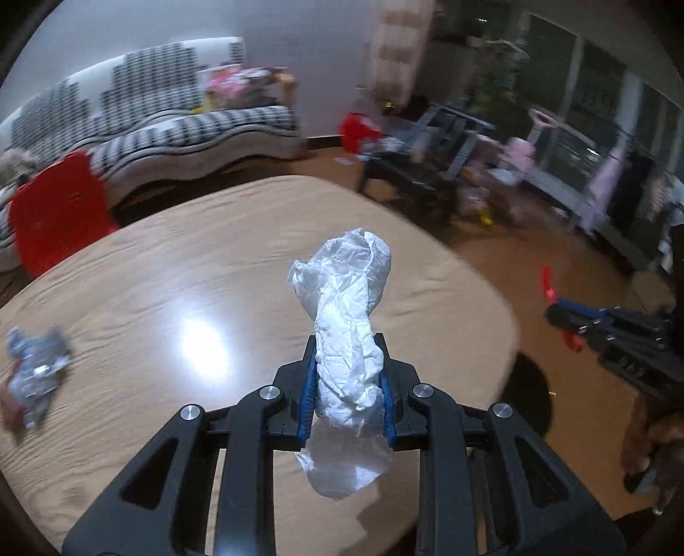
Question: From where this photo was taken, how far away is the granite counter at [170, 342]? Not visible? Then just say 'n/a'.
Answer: n/a

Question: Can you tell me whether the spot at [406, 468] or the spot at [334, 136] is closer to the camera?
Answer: the spot at [406, 468]

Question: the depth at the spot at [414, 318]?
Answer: around 28.1 cm

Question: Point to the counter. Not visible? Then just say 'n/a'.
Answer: [170, 265]

